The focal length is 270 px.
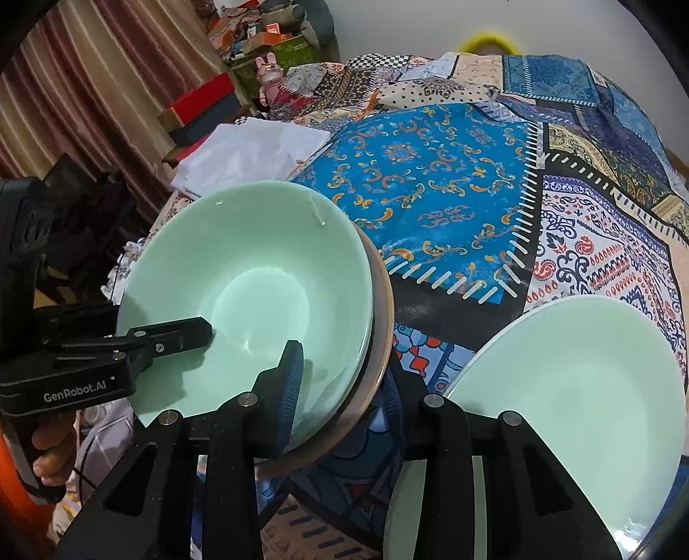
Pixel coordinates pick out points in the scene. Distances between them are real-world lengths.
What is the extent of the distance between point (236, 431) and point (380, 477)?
0.265 ft

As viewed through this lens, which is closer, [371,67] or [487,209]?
[487,209]

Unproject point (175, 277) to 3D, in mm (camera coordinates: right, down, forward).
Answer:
(-105, -6, 151)

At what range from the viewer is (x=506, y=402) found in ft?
0.287

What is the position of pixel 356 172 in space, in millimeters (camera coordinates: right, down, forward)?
(18, -99, 216)

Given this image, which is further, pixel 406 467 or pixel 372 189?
pixel 372 189

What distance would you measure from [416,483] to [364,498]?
38mm

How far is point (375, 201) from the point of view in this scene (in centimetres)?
19.6

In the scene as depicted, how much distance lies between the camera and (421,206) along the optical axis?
18.3cm

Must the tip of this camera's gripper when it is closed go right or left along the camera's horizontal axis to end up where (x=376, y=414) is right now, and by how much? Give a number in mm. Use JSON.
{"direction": "right", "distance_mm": 19}

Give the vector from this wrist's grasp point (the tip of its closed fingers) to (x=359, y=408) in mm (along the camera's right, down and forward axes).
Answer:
(7, 8, -39)

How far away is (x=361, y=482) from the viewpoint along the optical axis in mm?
102

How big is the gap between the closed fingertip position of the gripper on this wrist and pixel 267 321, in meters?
0.051

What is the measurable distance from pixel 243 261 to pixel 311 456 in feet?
0.406

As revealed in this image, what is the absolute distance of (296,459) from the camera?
3.32 inches

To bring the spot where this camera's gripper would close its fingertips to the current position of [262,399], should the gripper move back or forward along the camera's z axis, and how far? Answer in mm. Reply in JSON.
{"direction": "back", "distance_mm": 54}

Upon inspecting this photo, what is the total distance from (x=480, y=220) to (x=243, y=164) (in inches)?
22.24

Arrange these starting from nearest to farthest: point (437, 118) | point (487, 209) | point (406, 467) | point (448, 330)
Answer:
1. point (406, 467)
2. point (448, 330)
3. point (487, 209)
4. point (437, 118)

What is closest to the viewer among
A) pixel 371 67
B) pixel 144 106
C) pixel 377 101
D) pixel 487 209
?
pixel 487 209

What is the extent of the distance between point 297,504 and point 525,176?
27.9 centimetres

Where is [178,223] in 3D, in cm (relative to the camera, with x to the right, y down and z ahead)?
(-9.8, -3.9, 14.2)

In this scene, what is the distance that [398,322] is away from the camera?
14.7cm

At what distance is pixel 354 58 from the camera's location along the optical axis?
686 mm

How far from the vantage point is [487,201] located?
170 mm

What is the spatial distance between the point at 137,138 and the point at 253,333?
1504 mm

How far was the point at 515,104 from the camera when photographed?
23.2 centimetres

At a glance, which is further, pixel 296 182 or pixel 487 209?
pixel 296 182
